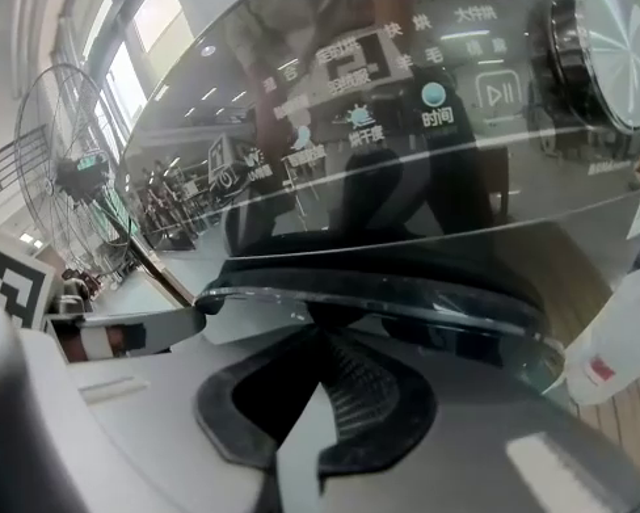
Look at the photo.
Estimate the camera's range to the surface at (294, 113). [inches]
2.7 inches

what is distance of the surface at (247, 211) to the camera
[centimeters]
11.8 centimeters

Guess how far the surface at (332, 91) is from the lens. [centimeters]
5.9 centimeters

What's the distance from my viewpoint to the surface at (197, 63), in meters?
0.060 meters

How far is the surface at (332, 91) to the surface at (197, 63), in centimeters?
7.2 centimeters

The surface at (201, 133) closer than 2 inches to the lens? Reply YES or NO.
NO

